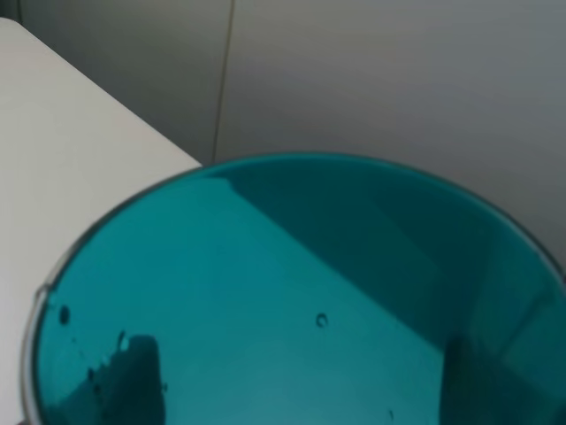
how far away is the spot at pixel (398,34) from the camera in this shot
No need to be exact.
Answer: 0.41 metres.
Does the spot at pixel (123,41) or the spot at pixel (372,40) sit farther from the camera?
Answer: The spot at pixel (123,41).
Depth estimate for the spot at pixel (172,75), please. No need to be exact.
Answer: 0.58 metres.
